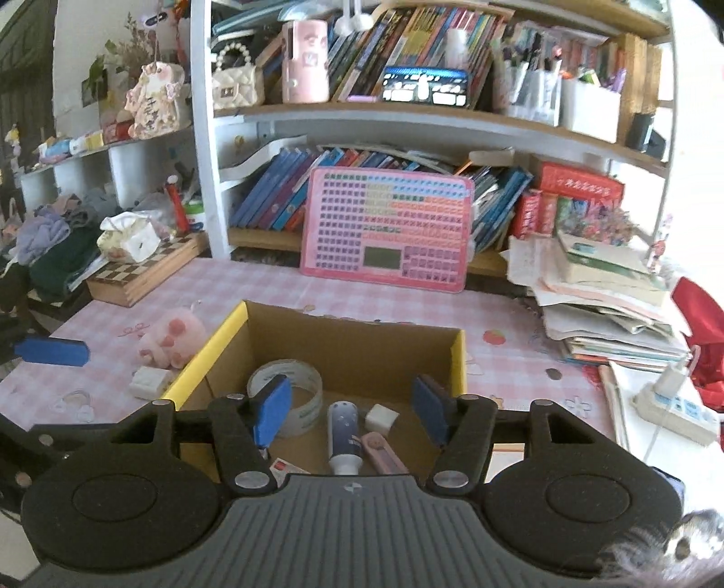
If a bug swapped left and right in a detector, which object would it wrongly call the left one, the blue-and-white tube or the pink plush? The blue-and-white tube
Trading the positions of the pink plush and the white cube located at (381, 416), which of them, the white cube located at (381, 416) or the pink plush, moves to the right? The pink plush
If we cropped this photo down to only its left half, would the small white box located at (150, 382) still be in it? Yes
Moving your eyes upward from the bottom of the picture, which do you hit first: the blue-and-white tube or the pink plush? The blue-and-white tube
